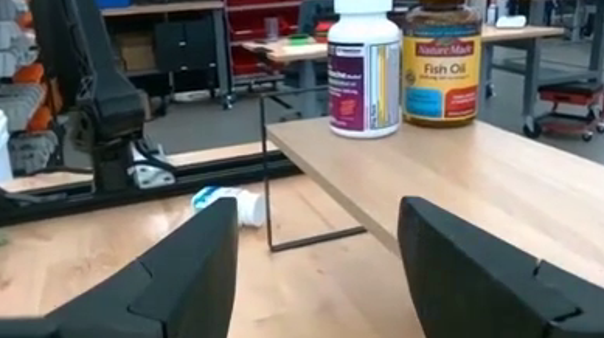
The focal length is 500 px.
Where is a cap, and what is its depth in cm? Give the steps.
Position in the image: (365, 2)
Endpoints: (334, 1), (392, 1)
Span in the image = 392 - 334 = 58 px
True span ~ 5.1 cm
Depth = focal length * true span / span in the image = 500 * 5.1 / 58 = 44.0 cm
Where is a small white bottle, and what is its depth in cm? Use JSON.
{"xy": [252, 206], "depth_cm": 62.8}
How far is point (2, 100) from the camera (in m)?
2.64
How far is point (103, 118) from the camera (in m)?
0.65
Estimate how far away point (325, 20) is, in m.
3.13
